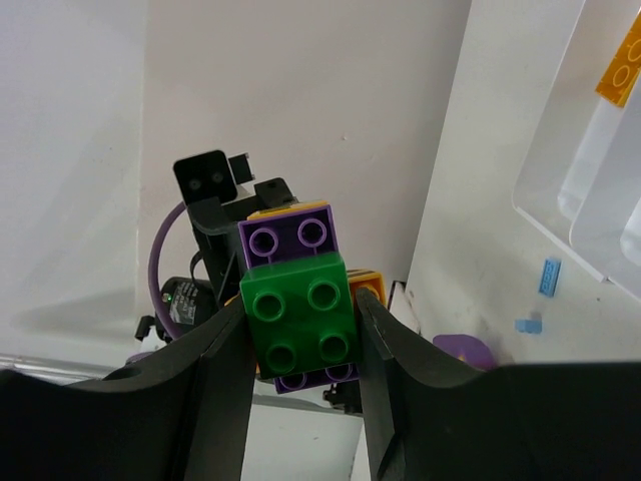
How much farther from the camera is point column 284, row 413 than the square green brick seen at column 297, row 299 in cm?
89.8
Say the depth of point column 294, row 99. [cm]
73.8
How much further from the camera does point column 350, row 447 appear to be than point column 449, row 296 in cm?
50.3
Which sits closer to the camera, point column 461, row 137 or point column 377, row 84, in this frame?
point column 461, row 137
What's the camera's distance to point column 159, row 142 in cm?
75.5
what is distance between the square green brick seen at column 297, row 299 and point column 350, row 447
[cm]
109.2
